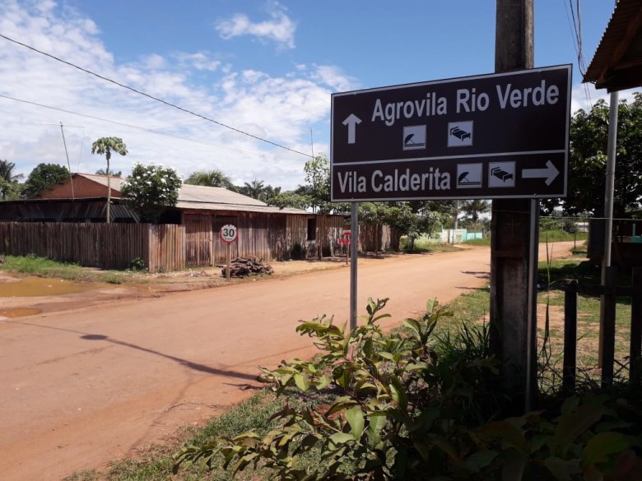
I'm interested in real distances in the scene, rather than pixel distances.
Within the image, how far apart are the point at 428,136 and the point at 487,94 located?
515mm

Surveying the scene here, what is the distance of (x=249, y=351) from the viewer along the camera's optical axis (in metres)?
6.81

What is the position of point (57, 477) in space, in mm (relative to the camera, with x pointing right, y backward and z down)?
(-1868, -3453, 1678)

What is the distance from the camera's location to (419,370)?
2.87 m

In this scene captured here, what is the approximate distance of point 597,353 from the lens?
6.12 meters

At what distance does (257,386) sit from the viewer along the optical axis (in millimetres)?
5332

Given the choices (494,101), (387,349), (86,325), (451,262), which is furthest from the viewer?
(451,262)

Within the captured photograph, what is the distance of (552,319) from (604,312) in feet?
17.8

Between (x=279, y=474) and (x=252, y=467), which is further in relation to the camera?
(x=252, y=467)

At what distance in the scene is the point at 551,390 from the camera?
3.87 m

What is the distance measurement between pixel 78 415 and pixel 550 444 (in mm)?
4404

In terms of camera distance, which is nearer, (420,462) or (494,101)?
(420,462)

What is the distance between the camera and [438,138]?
3.71 m

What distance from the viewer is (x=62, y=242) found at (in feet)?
65.5

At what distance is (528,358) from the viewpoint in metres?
3.26

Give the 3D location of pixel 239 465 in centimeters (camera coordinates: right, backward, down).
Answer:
(-34, -203, 94)

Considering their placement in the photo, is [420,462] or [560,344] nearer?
[420,462]

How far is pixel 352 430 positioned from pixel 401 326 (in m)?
6.26

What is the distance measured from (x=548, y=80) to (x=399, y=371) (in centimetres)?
219

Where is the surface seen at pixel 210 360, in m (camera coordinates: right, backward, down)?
(-1.45, -6.37, 1.57)

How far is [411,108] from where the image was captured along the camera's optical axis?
12.5 feet

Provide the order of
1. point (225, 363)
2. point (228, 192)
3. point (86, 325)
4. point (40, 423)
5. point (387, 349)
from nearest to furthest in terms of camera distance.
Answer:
point (387, 349) < point (40, 423) < point (225, 363) < point (86, 325) < point (228, 192)

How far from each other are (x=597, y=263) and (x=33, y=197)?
28.9m
